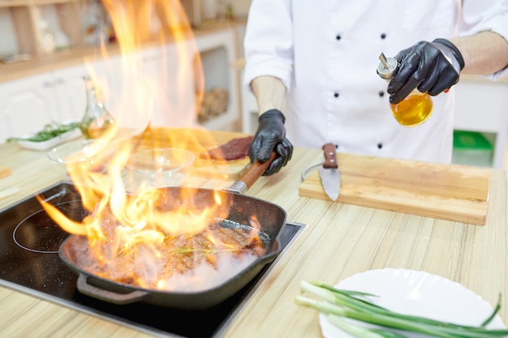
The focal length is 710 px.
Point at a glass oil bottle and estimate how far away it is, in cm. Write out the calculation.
Pixel: (411, 103)
Endpoints: (380, 55), (422, 122)
Apparent span = sqrt((422 - 380)**2 + (122 - 55)**2) = 79 px
Physical span ~ 15.8 cm
Distance = focal length * physical span / apparent span = 710 * 15.8 / 79 = 142.0 cm
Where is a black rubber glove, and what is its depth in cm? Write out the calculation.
Pixel: (426, 69)
Endpoints: (387, 89), (459, 51)
Apparent span = sqrt((459 - 387)**2 + (89 - 51)**2) = 81 px
Physical span ~ 15.8 cm
Distance = focal length * physical span / apparent span = 710 * 15.8 / 81 = 138.5 cm
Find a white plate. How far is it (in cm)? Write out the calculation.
Pixel: (50, 141)
Endpoints: (21, 146), (80, 134)
Apparent span = sqrt((80 - 21)**2 + (146 - 134)**2) = 60 px
Physical span ~ 15.3 cm
Distance = focal length * physical span / apparent span = 710 * 15.3 / 60 = 181.1 cm
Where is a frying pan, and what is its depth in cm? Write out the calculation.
Pixel: (204, 295)
Endpoints: (83, 293), (284, 212)
Apparent span = sqrt((284 - 83)**2 + (293 - 212)**2) = 217 px
Physical span ~ 33.8 cm
Distance = focal length * physical span / apparent span = 710 * 33.8 / 217 = 110.6 cm
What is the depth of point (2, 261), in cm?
126.3
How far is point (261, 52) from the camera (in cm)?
184.0
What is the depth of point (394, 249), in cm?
124.9
